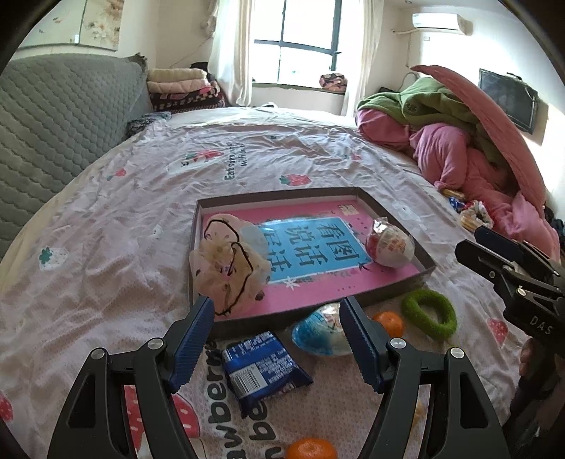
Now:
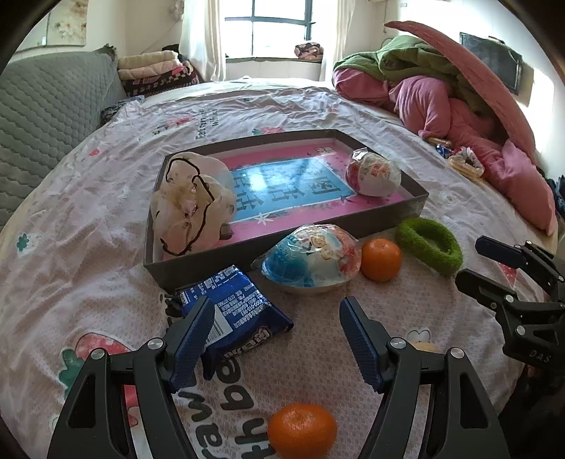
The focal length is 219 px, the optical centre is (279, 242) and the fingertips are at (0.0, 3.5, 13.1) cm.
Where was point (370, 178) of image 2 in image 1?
[387, 252]
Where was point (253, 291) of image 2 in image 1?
[285, 355]
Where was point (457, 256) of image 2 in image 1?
[451, 326]
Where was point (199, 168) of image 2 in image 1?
[238, 233]
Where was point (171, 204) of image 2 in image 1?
[210, 264]
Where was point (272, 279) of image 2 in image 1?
[301, 347]
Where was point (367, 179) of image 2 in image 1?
[384, 252]
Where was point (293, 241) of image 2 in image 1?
[321, 320]
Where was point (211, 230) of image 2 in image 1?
[248, 295]
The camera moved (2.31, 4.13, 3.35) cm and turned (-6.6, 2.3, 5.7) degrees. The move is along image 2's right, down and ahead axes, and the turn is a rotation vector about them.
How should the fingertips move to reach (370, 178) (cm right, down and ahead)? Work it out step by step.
Match in image 1: (387, 252)
Lens distortion: too large to triangulate
Estimated depth ≈ 22.0 cm
Right of the camera ≈ 10.1 cm
Down from the camera ≈ -7.0 cm
From the fingertips = (right, down, depth) − fingertips = (10.1, -7.0, 22.0) − (0.0, 3.5, 13.1) = (10.1, -10.5, 8.9) cm
If I closed now, would that point be between the fingertips? no
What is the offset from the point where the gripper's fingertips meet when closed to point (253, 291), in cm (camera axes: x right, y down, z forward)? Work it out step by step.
Match in image 1: (285, 355)
Lens distortion: too large to triangulate
Estimated depth ≈ 13.9 cm
Right of the camera = (x − centre x) × depth / focal length = (253 − 279) × 13.9 / 219 = -1.7 cm
Down from the camera = (y − centre y) × depth / focal length = (291 − 242) × 13.9 / 219 = 3.1 cm
From the fingertips = (right, down, depth) − fingertips = (-1.7, 3.1, 13.9) − (0.0, 3.5, 13.1) = (-1.7, -0.4, 0.8) cm
If I closed now, would that point be between the fingertips? maybe
